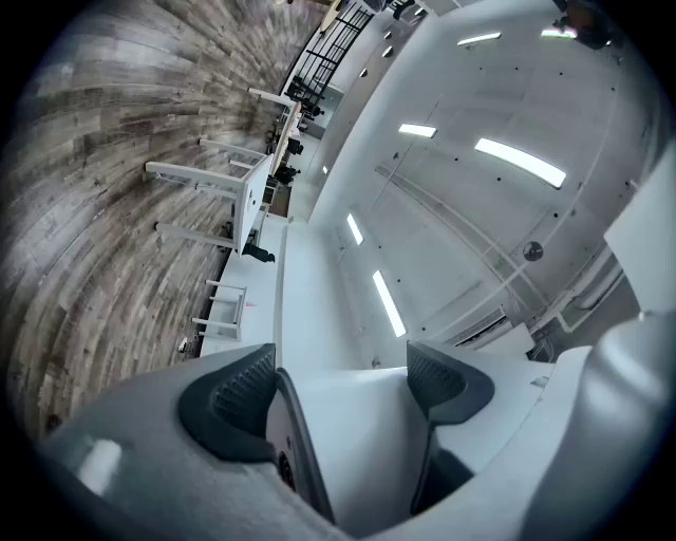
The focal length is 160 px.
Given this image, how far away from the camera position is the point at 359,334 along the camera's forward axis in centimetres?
316.4

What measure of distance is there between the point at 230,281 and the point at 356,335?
2.867 metres

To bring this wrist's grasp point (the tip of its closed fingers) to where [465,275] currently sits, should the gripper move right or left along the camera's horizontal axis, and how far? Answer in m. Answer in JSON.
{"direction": "right", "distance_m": 1.738}

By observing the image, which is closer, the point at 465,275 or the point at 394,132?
the point at 465,275

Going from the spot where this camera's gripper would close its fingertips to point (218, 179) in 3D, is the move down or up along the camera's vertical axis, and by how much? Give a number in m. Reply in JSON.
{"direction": "up", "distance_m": 0.531}

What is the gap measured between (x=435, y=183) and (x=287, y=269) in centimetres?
368.9

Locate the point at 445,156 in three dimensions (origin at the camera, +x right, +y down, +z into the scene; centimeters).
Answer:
(209.7, -218.7, 244.1)

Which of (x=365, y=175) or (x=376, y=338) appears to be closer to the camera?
(x=376, y=338)

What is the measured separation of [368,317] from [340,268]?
1642 mm

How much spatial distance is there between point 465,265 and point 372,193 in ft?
10.671

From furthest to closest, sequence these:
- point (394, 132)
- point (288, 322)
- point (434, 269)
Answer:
point (394, 132) → point (288, 322) → point (434, 269)

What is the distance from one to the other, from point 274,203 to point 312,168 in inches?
78.86

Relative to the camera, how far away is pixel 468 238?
1892 millimetres

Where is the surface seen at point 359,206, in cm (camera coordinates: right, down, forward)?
(62.5, -186.2, 469.7)

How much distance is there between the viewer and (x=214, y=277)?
8.874 feet

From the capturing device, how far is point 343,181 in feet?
14.402

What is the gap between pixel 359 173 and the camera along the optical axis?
4.299 meters

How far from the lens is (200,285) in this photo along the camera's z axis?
6.447 feet

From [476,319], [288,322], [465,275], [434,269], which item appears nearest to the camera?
[476,319]

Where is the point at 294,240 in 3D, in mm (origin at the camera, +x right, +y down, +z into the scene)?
(-1322, -785, 4542)

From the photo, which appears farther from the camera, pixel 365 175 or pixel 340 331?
pixel 365 175

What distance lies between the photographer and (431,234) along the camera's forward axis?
8.210 feet

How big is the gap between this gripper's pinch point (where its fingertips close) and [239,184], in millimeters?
951

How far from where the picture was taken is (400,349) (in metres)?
2.445

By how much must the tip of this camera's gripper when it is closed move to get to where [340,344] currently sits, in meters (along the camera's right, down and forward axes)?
(0.019, 1.500, 2.876)

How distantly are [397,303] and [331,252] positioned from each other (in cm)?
277.2

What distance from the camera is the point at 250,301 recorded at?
2.833 m
